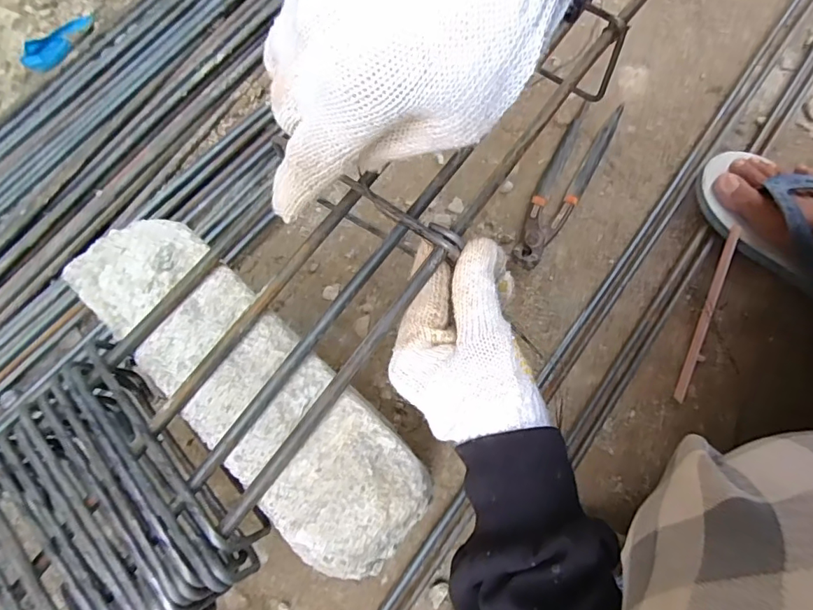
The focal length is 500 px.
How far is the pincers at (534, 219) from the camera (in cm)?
53.9
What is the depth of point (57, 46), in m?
0.60
